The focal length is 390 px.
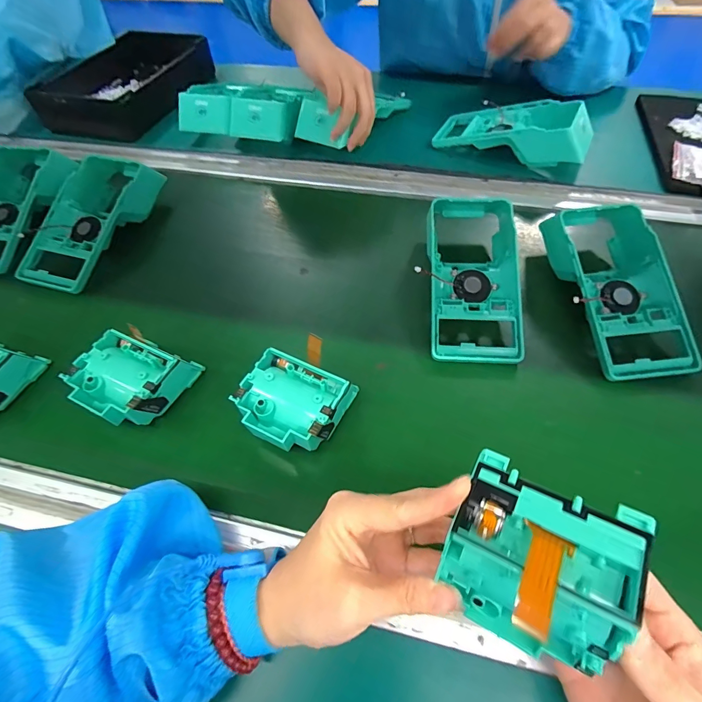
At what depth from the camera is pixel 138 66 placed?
71.8cm

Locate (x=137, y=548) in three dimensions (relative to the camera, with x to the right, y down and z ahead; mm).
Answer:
(-114, 106, 212)

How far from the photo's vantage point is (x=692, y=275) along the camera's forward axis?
407 millimetres

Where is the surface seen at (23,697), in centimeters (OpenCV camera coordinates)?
(-15.6, 16.5, 18.7)

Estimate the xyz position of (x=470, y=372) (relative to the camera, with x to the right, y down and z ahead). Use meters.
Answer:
(0.107, 0.020, 0.351)

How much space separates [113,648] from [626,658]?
0.215m

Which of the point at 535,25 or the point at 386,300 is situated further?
the point at 535,25

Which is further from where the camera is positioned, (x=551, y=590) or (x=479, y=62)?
(x=479, y=62)

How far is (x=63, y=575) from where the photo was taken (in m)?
0.206

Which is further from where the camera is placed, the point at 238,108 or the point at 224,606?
the point at 238,108

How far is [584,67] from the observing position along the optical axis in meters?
0.545

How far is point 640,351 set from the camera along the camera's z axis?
0.349 metres

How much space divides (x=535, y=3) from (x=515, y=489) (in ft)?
1.850

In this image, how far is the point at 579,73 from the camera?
21.66 inches

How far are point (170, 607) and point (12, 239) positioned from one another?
475 millimetres

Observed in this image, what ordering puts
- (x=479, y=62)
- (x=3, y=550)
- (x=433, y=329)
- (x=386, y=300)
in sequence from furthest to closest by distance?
1. (x=479, y=62)
2. (x=386, y=300)
3. (x=433, y=329)
4. (x=3, y=550)

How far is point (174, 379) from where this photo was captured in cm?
32.6

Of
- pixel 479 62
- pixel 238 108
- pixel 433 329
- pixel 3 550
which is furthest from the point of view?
pixel 479 62

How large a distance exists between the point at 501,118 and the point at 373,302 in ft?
1.109

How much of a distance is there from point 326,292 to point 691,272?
1.258 ft

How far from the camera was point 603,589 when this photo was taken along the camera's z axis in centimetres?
15.8

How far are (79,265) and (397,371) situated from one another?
36.2 cm

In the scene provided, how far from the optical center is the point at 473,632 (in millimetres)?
236
